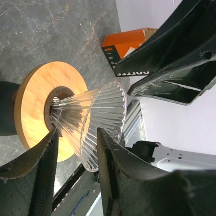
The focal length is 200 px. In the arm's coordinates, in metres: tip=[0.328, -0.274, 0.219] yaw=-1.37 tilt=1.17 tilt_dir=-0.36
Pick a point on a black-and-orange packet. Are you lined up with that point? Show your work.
Black-and-orange packet: at (125, 45)
Spot straight below the gripper: (24, 128)
Error right in the picture ≈ 0.378 m
Error up in the picture ≈ 0.201 m
Picture right, in the arm's axes = (cos(yaw), sin(yaw)) = (cos(-1.37), sin(-1.37)) = (0.199, -0.980)
Picture up, in the arm's axes = (-sin(yaw), cos(yaw)) = (0.980, 0.199)
Move = error right * picture right + error up * picture up = 0.378 * (0.199, -0.980) + 0.201 * (0.980, 0.199) = (0.272, -0.330) m
New position = tip + move = (0.328, -0.274) + (0.272, -0.330) = (0.600, -0.604) m
Length of the move = sqrt(0.272^2 + (-0.330)^2) = 0.428 m
Lined up (within 0.02 m)? 0.428 >= 0.02, so no
